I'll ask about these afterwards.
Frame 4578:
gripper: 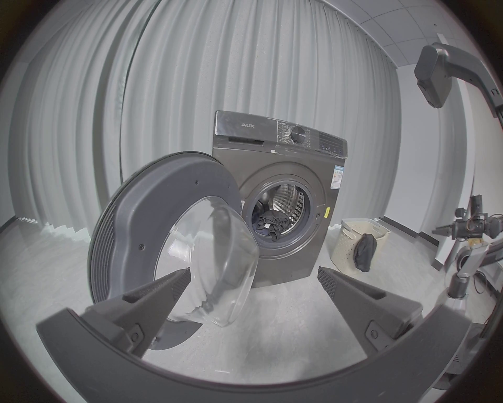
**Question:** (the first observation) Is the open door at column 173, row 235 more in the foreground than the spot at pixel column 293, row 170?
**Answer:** Yes.

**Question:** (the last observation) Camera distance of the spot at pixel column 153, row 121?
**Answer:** About 72.8 cm.

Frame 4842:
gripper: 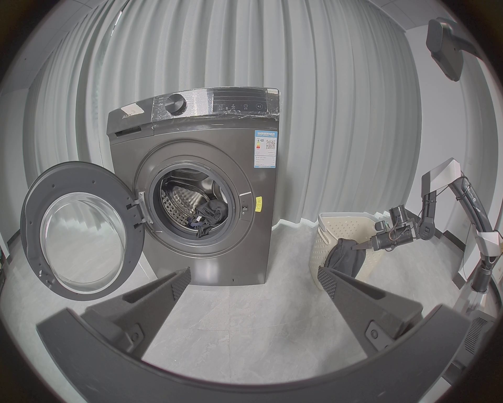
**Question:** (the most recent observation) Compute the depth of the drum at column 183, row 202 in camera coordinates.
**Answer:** About 74.4 cm.

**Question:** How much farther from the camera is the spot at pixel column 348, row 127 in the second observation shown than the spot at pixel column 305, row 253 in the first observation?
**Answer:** 19.7 cm.

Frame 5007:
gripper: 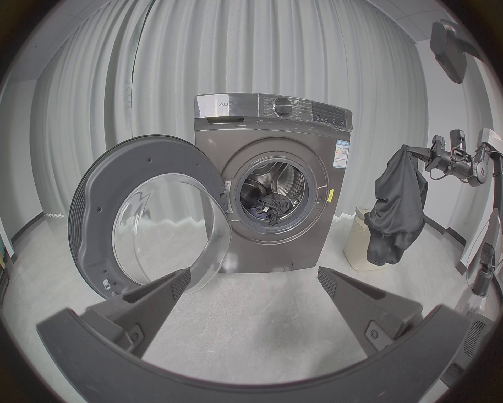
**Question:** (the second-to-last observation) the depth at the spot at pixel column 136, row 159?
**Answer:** About 36.3 cm.

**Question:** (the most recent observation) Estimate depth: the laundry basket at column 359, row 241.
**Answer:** About 67.6 cm.

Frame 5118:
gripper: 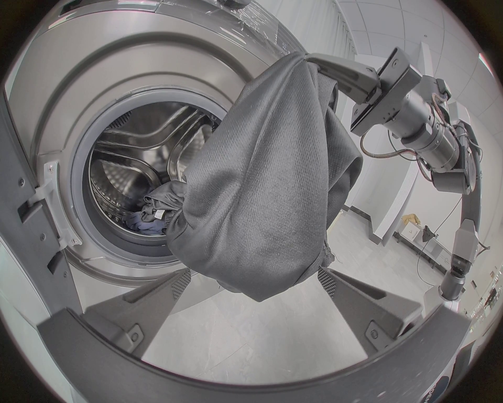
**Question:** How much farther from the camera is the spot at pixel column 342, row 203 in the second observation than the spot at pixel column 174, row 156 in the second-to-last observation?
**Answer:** 93.2 cm.

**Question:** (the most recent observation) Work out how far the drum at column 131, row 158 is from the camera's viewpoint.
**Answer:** About 32.4 cm.

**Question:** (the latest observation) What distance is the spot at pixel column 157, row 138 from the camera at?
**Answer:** About 35.0 cm.

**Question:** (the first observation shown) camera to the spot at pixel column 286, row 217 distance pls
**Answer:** About 74.9 cm.

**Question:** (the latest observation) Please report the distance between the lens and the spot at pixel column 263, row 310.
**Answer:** About 47.5 cm.

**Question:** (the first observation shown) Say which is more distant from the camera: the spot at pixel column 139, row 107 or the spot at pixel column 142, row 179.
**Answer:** The spot at pixel column 139, row 107.

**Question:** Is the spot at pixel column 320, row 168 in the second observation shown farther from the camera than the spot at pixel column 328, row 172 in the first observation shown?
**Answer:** Yes.

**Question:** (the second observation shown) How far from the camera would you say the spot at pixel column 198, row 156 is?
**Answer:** About 39.2 cm.

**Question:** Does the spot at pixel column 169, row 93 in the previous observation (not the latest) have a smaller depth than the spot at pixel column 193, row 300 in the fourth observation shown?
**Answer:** No.

